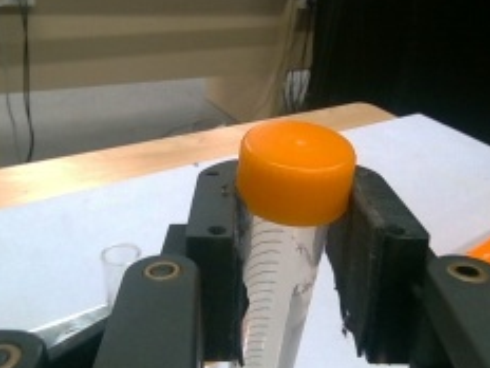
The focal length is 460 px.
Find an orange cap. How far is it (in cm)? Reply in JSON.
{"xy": [294, 170], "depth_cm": 8.6}
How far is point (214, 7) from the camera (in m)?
1.692
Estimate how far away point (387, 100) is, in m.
1.542
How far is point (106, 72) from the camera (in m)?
1.608
